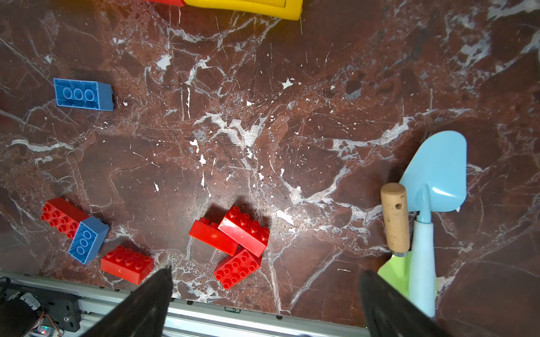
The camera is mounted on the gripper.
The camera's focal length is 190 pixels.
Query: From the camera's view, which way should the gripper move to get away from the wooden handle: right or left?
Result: left
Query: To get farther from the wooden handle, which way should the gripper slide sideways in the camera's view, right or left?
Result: left
